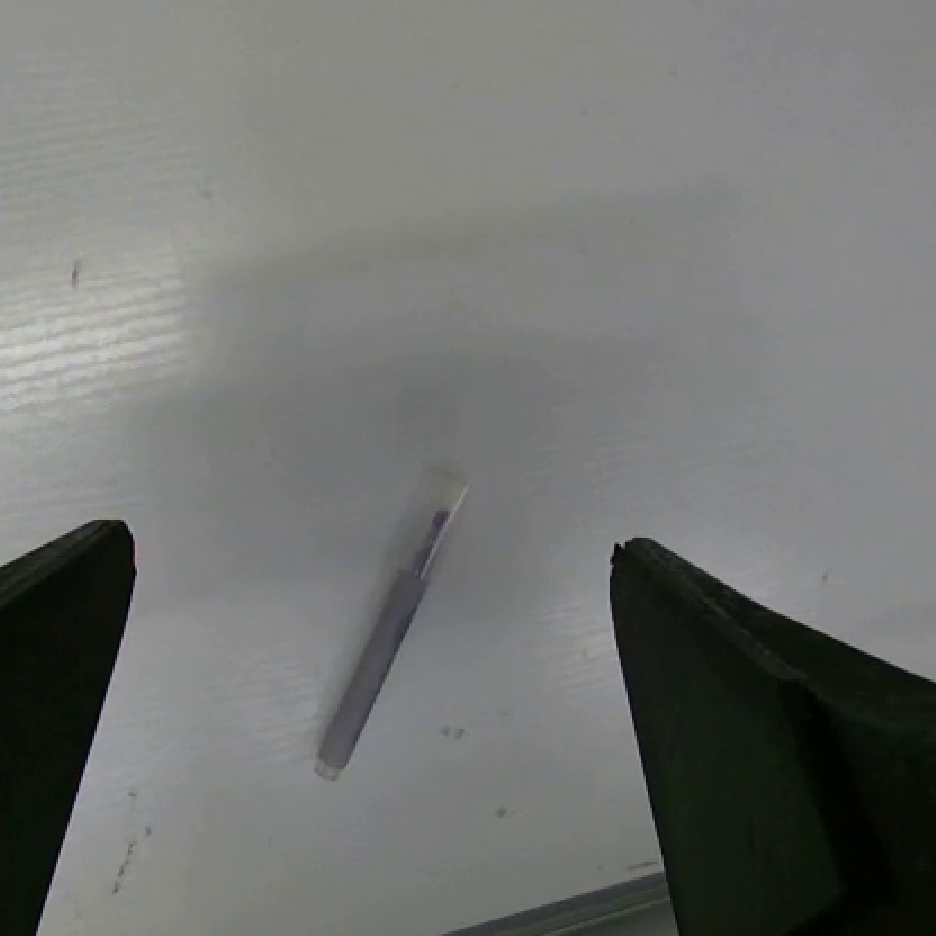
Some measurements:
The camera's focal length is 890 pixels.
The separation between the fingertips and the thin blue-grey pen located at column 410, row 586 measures 17.6cm.
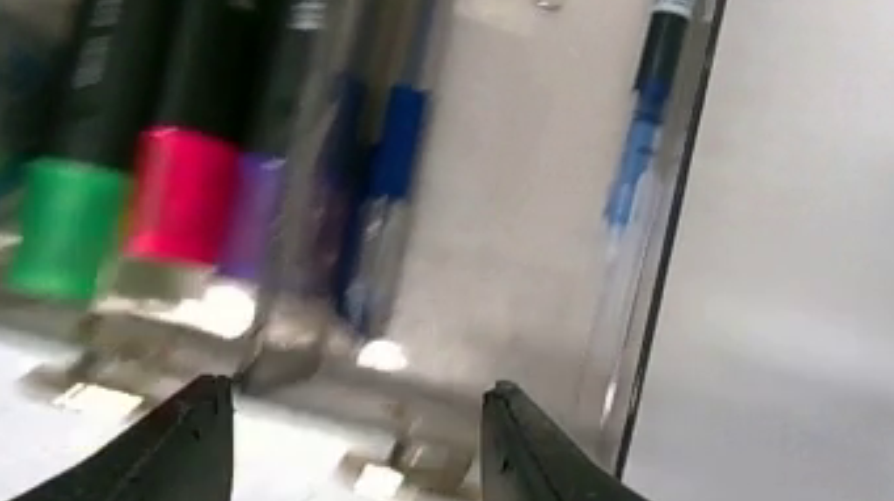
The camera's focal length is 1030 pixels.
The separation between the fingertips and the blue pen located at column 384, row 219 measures 12.0cm.
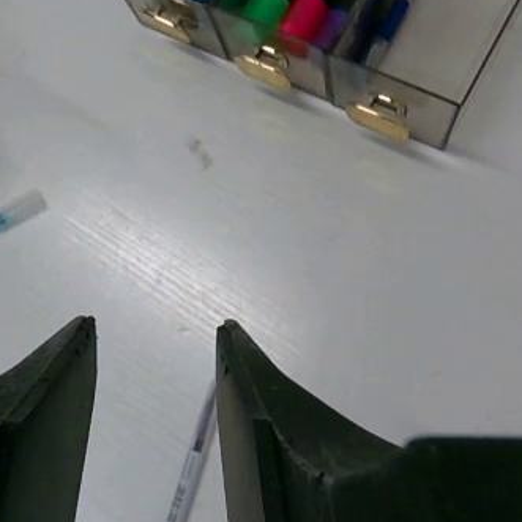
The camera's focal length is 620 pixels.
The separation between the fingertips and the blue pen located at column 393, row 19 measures 33.7cm.
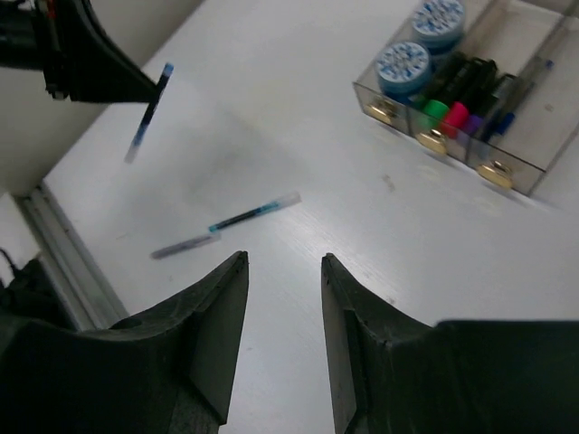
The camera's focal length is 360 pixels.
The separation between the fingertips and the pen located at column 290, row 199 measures 35.0cm.
